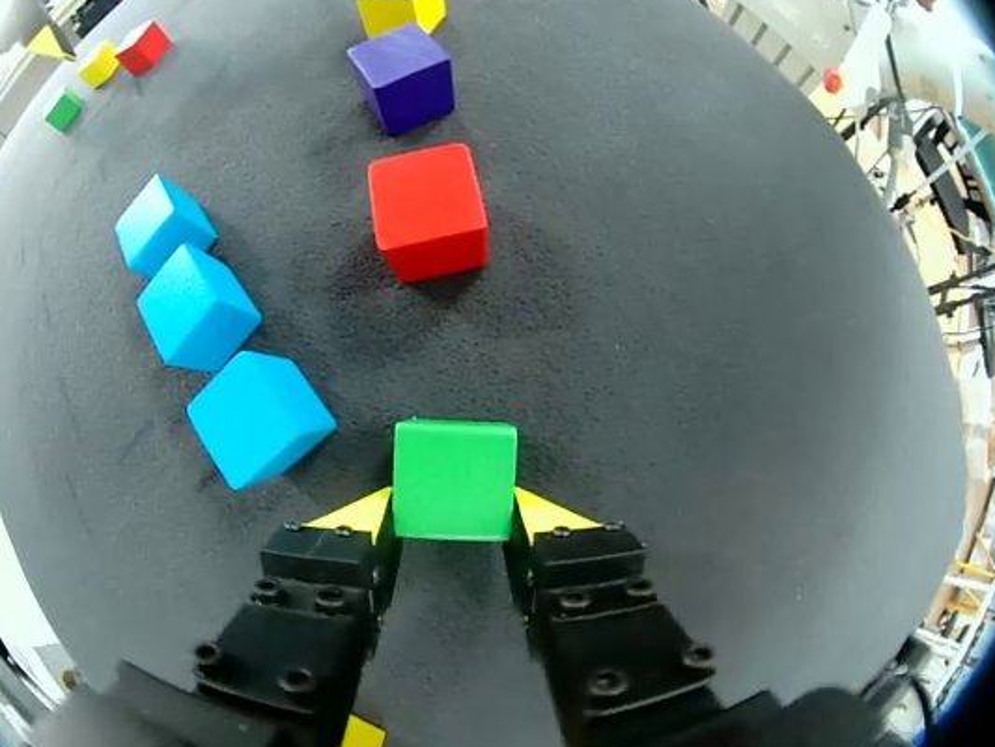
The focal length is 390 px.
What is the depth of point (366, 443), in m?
0.124
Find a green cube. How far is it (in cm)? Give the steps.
Location: (456, 479)
Endpoints: (393, 478), (516, 483)
Size in pixels = √((516 − 393)² + (483 − 478)²) = 123 px
True size ≈ 3.0 cm
Depth = focal length × true size / size in pixels = 390 × 3.0 / 123 = 9.5 cm
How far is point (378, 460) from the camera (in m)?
0.123
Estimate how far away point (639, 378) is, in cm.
12.1
